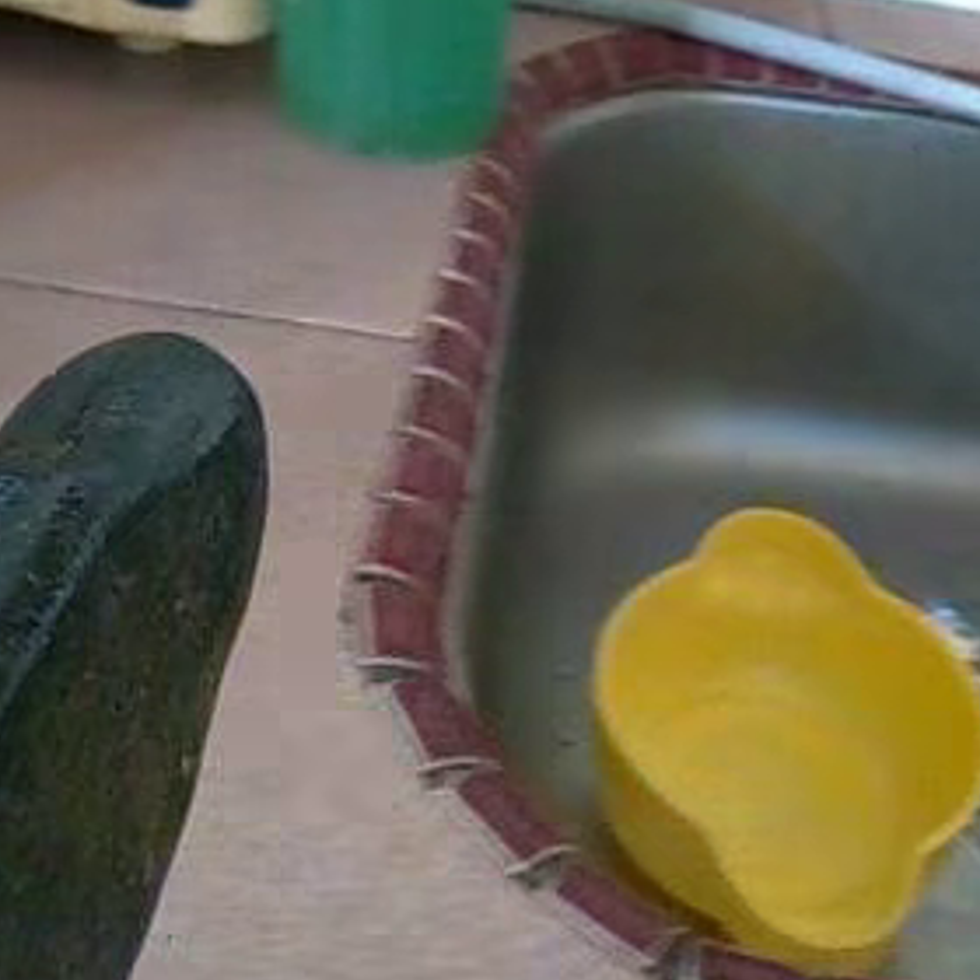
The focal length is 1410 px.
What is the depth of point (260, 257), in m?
0.310
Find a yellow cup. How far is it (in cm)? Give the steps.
Position in the image: (789, 729)
Edge pixels: (605, 617), (948, 849)
Size in pixels = √((948 − 605)² + (849 − 617)²) = 414 px
Physical size ≈ 10.5 cm
Depth = focal length × physical size ÷ size in pixels = 1410 × 10.5 ÷ 414 = 35.8 cm
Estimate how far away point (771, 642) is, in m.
0.402
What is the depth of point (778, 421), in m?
0.503
